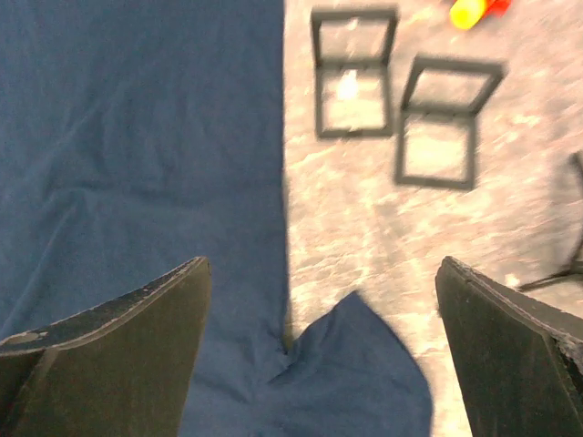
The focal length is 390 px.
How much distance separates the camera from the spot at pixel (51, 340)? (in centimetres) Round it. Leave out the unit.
8

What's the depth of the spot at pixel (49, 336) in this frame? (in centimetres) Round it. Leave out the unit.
8

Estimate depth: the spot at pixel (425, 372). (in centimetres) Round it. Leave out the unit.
31

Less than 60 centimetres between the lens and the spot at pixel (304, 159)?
yes

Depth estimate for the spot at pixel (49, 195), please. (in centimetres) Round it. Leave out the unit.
38

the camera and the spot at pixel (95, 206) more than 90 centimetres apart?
no

